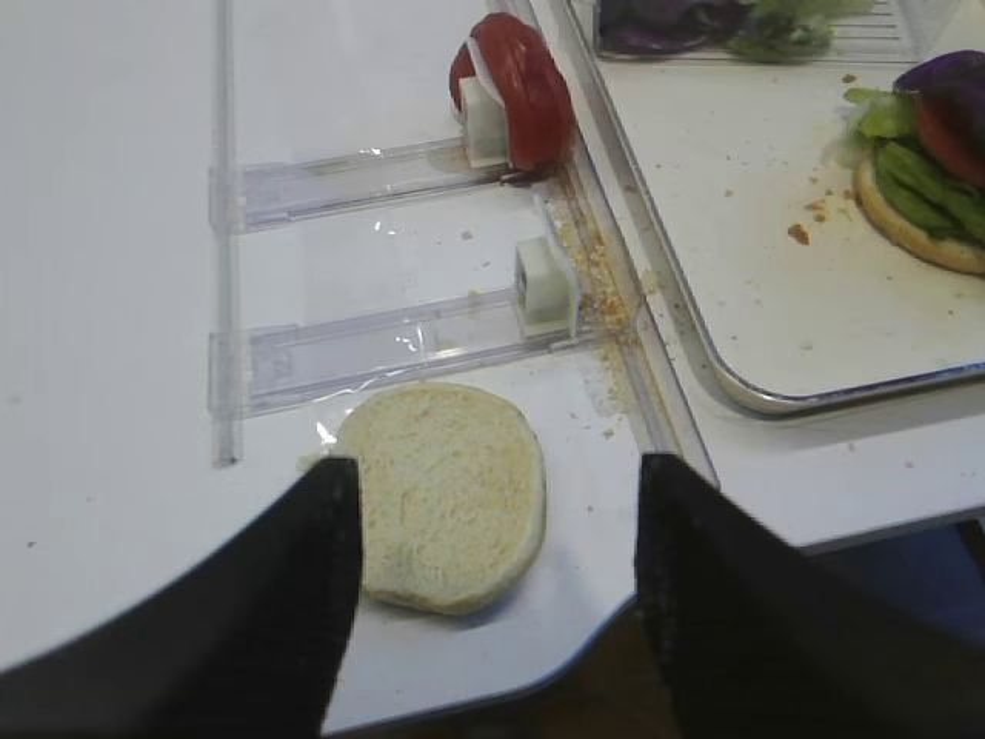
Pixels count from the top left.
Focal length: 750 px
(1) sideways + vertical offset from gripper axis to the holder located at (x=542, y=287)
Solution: Move 2.0 centimetres right and 2.1 centimetres down.
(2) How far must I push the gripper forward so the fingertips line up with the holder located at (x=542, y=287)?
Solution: 18.1 centimetres forward.
